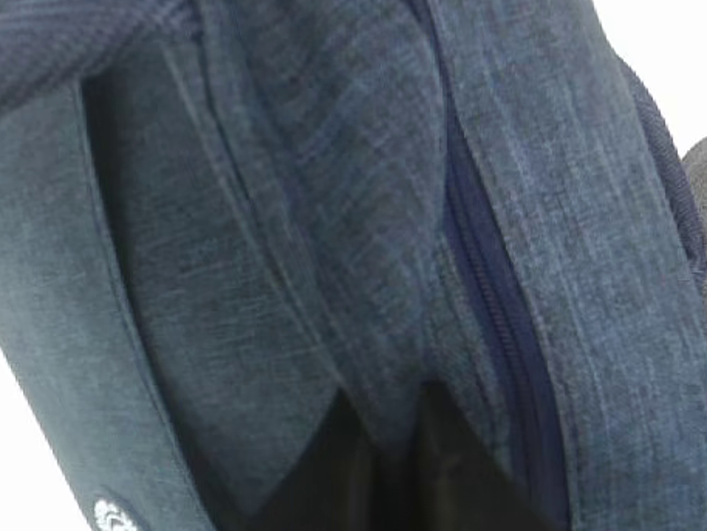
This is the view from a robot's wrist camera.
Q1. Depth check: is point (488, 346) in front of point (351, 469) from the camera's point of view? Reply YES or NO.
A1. NO

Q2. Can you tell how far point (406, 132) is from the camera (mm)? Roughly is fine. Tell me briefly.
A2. It's about 101 millimeters away.

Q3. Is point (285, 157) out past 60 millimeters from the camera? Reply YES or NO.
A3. YES

